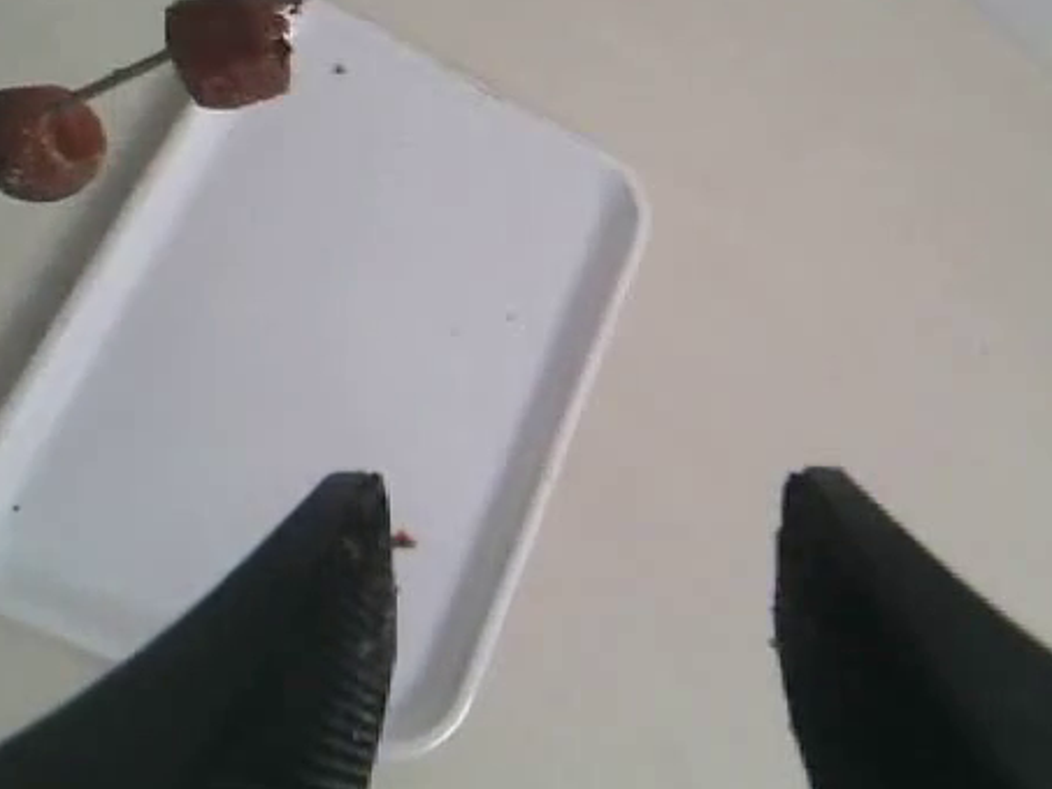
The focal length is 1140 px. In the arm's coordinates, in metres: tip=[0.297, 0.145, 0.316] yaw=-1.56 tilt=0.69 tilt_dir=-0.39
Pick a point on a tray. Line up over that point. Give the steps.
Tray: pixel (365, 270)
Going straight down, the gripper lands at: (284, 549)
Offset right in the image ≈ 0.023 m
Offset up in the image ≈ 0.111 m
Image right, in the arm's axes = (cos(yaw), sin(yaw)) = (cos(-1.56), sin(-1.56)) = (0.011, -1.000)
Image up, in the arm's axes = (-sin(yaw), cos(yaw)) = (1.000, 0.011)
Move = offset right × image right + offset up × image up = 0.023 × (0.011, -1.000) + 0.111 × (1.000, 0.011) = (0.111, -0.022) m
Target = tip + move = (0.297, 0.145) + (0.111, -0.022) = (0.408, 0.123) m
Distance to move = √(0.111² + (-0.022)²) = 0.113 m
Lined up to begin with (within 0.02 m)? 0.113 ≥ 0.02, so no
